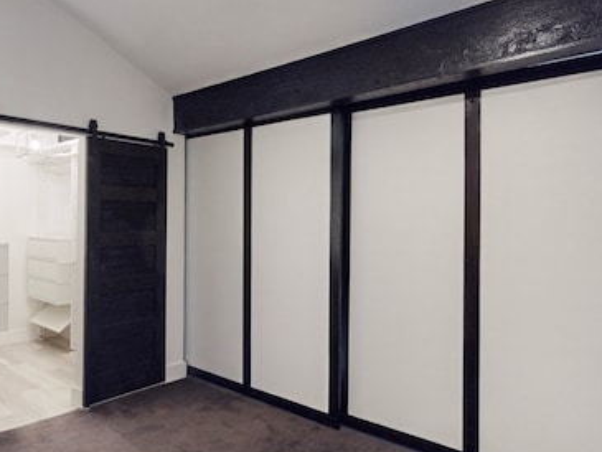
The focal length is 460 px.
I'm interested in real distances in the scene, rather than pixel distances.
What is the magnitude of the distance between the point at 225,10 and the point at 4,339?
436cm

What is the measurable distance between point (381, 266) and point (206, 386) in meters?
1.92

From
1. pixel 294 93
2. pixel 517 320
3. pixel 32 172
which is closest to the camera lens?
pixel 517 320

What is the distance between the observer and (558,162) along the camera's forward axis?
2.62 metres

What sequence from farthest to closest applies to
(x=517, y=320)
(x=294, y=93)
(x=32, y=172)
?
(x=32, y=172), (x=294, y=93), (x=517, y=320)

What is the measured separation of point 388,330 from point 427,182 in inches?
39.2

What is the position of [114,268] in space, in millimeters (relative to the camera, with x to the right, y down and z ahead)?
(-1494, 336, 3512)

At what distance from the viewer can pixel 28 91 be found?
295 centimetres

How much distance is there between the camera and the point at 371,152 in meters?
3.21

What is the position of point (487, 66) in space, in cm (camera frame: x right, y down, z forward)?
(95, -83, 254)

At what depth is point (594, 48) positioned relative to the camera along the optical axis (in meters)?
2.32

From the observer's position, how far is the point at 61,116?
3.14 meters

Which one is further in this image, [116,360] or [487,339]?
[116,360]

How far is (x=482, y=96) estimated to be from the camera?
2813 millimetres

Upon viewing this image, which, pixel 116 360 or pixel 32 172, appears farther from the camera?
pixel 32 172

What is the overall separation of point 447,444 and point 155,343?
2.33m

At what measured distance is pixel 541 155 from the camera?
8.74 ft

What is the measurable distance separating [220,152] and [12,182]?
282 centimetres

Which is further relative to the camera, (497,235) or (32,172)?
(32,172)

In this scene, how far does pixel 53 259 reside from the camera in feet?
15.0

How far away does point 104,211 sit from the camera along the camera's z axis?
3.43m

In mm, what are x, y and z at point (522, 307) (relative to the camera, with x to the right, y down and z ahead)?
(1180, 442, 2726)

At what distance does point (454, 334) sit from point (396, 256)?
1.85ft
